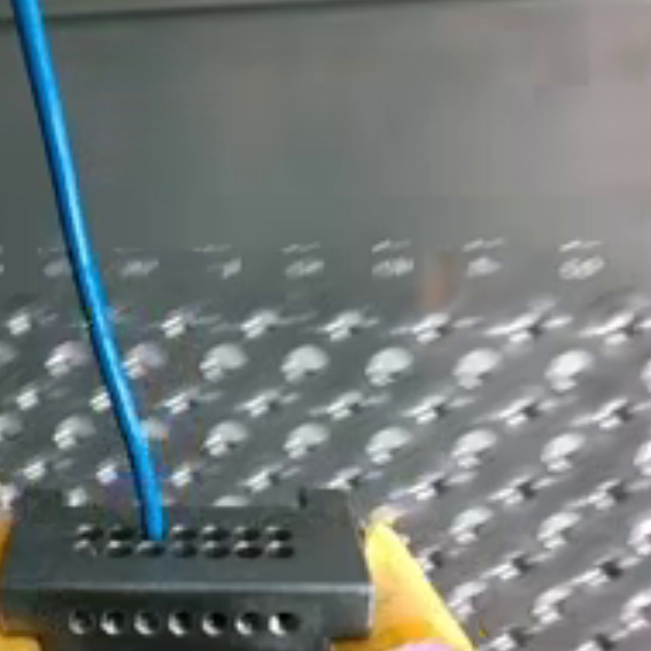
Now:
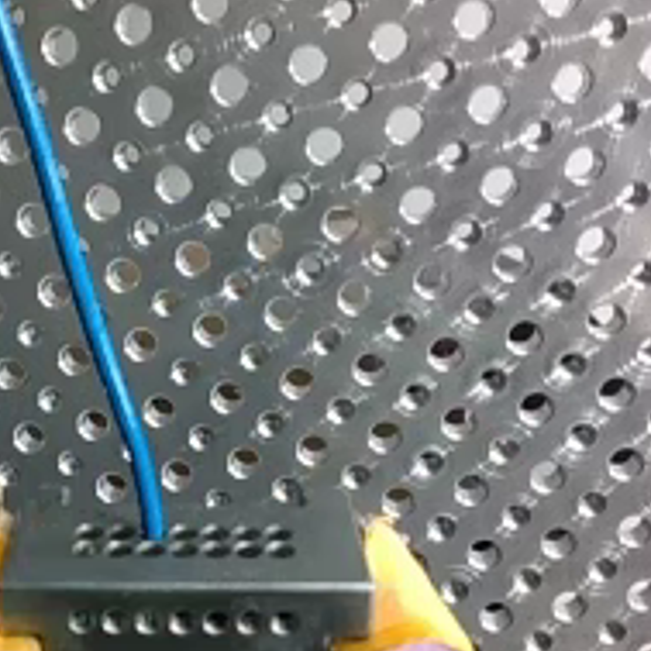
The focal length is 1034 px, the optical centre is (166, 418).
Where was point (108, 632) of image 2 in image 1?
moved
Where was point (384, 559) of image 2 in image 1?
on the gripper
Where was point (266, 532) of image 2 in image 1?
on the gripper
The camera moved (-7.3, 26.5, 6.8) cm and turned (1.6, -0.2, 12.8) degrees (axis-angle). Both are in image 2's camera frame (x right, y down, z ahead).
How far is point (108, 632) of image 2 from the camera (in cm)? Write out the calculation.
Same point in image 1: it moved, so can't triangulate
Depth by eye ≈ 11.3 cm
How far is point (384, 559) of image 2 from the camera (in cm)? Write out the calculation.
Same point in image 1: it moves with the camera, so can't triangulate
Depth by eye ≈ 12.3 cm
